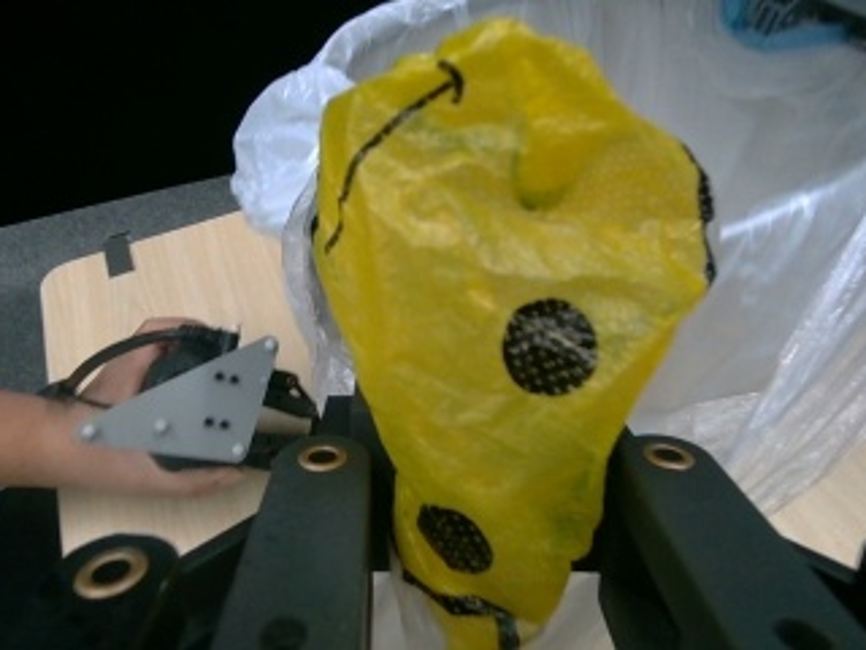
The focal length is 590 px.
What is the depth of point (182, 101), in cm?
117.3
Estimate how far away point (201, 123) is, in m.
1.220
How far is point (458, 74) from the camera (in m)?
0.062
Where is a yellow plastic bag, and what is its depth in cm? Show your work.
Location: (515, 258)
Edges: (358, 374), (709, 274)
Apparent size = sqrt((709 - 358)**2 + (374 - 274)**2) = 365 px
Real size ~ 4.1 cm
Depth = focal length * real size / apparent size = 590 * 4.1 / 365 = 6.6 cm
